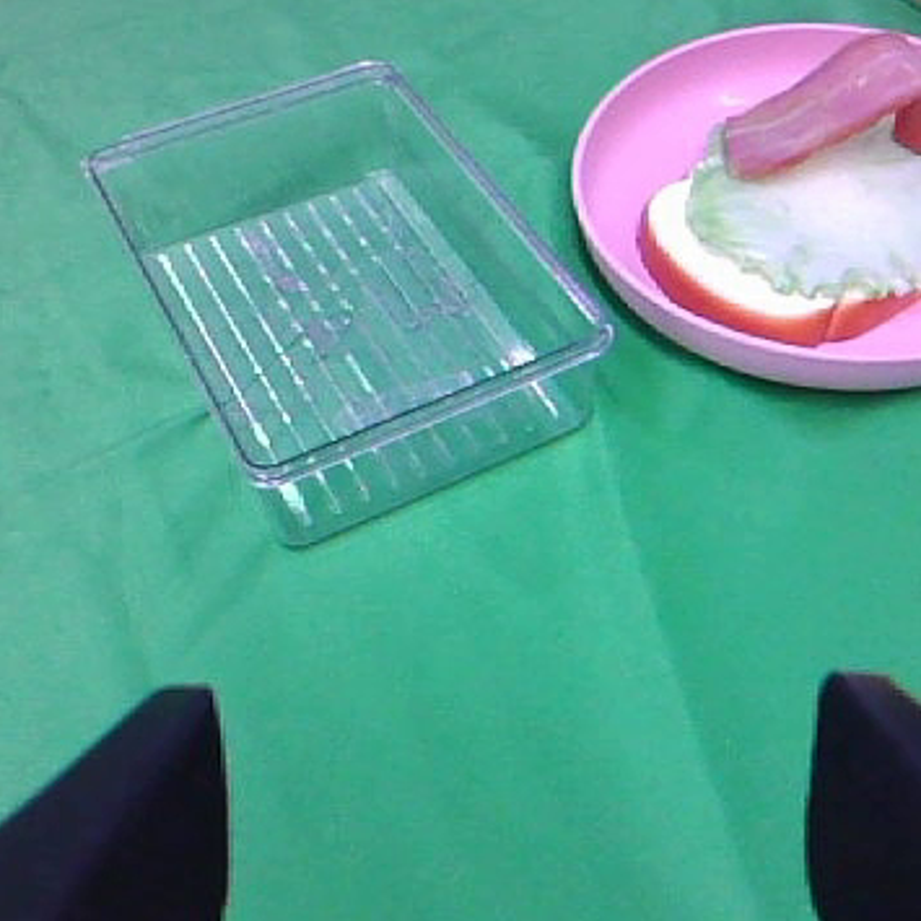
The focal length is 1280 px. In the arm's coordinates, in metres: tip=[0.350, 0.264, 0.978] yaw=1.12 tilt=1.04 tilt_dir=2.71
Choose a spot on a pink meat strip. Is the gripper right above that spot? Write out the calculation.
Pink meat strip: at (875, 76)
Where the gripper would land: below the image
Offset right in the image ~ 0.145 m
Offset up in the image ~ 0.376 m
Image right, in the arm's axes = (cos(yaw), sin(yaw)) = (cos(1.12), sin(1.12)) = (0.436, 0.900)
Image up, in the arm's axes = (-sin(yaw), cos(yaw)) = (-0.900, 0.436)
Move = offset right * image right + offset up * image up = 0.145 * (0.436, 0.900) + 0.376 * (-0.900, 0.436) = (-0.275, 0.294) m
New position = tip + move = (0.350, 0.264) + (-0.275, 0.294) = (0.075, 0.558) m
Distance to move = sqrt((-0.275)**2 + 0.294**2) = 0.403 m
Lined up (within 0.02 m)? 0.403 >= 0.02, so no
